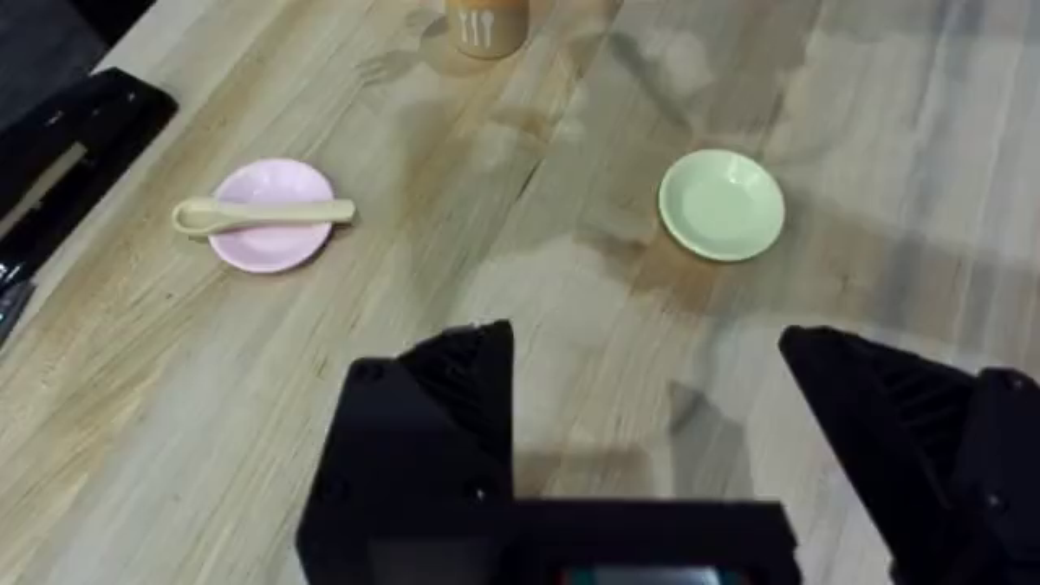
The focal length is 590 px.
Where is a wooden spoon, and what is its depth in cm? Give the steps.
Location: (260, 212)
Endpoints: (171, 216), (355, 216)
Size in pixels = 355 - 171 = 184 px
Actual size ≈ 11.3 cm
Depth = focal length · actual size / size in pixels = 590 · 11.3 / 184 = 36.2 cm
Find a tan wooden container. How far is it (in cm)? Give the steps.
Location: (486, 23)
Endpoints: (447, 30), (527, 30)
Size in pixels = 527 - 447 = 80 px
Actual size ≈ 5.6 cm
Depth = focal length · actual size / size in pixels = 590 · 5.6 / 80 = 41.3 cm
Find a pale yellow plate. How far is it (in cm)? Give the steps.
Location: (722, 203)
Endpoints: (663, 176), (779, 235)
Size in pixels = √((779 - 663)² + (235 - 176)²) = 130 px
Actual size ≈ 8.1 cm
Depth = focal length · actual size / size in pixels = 590 · 8.1 / 130 = 36.8 cm
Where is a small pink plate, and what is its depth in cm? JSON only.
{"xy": [280, 249], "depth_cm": 36.7}
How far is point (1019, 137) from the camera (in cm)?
41.3
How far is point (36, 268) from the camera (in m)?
0.364
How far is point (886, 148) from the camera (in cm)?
40.7
